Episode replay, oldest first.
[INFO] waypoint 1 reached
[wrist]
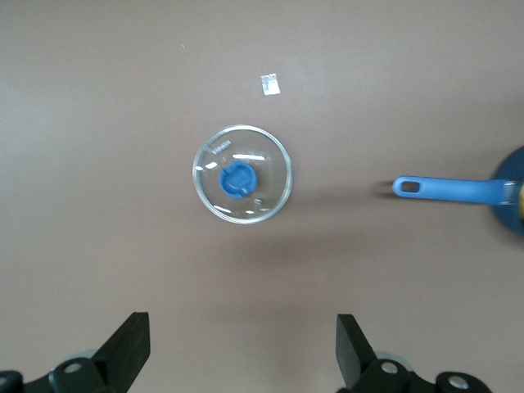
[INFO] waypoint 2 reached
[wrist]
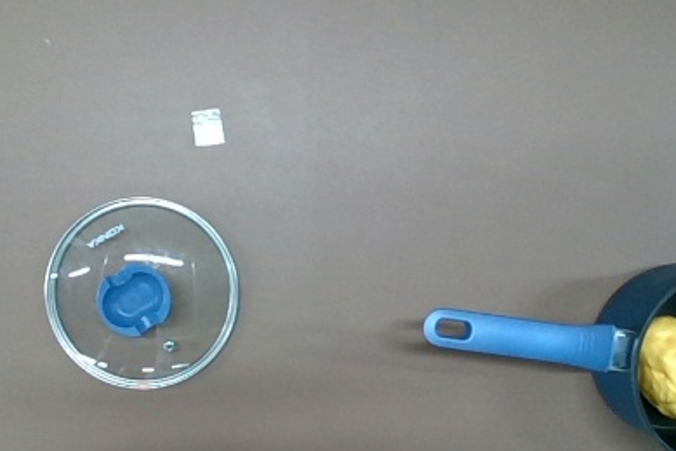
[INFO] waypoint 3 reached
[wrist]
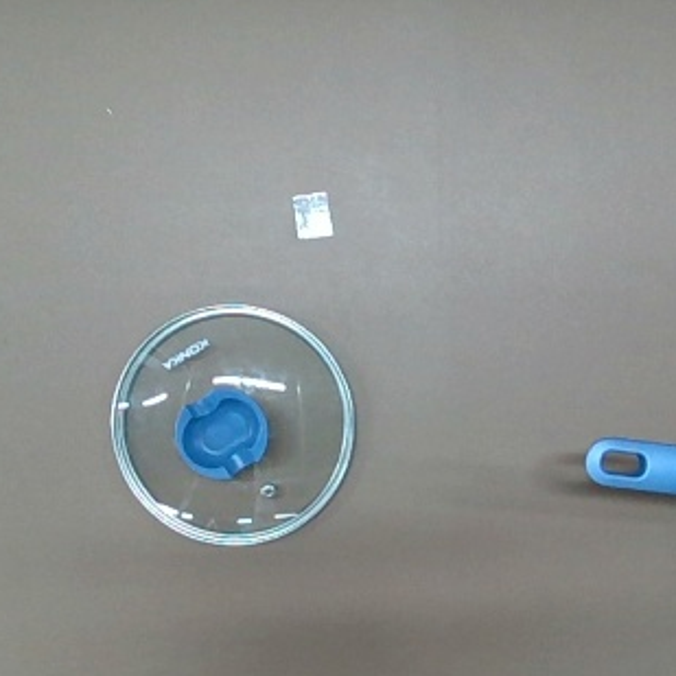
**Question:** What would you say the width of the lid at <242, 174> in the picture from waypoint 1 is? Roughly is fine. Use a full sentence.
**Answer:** For the lid at <242, 174> in the picture from waypoint 1, the width is 17 centimeters.

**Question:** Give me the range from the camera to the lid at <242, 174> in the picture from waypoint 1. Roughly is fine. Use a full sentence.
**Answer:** The lid at <242, 174> in the picture from waypoint 1 has a depth from the camera of 51 centimeters.

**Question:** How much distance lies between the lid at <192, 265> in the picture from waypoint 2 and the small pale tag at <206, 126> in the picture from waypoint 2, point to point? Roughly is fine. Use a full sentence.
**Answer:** The distance of the lid at <192, 265> in the picture from waypoint 2 from the small pale tag at <206, 126> in the picture from waypoint 2 is about 12 centimeters.

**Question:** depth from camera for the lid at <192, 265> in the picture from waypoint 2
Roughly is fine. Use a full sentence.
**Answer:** The scene depth at the lid at <192, 265> in the picture from waypoint 2 is 60 centimeters.

